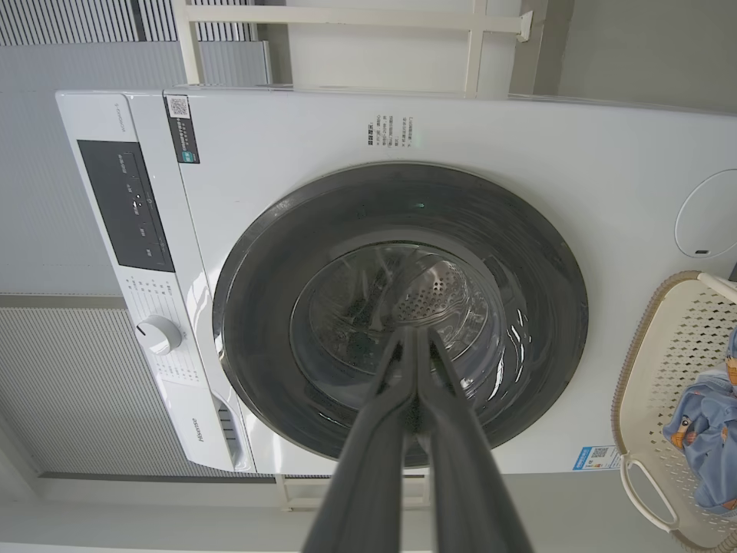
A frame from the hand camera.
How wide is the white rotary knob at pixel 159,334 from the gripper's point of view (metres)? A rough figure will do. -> 0.05 metres
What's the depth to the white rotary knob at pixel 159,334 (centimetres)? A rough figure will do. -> 49 centimetres
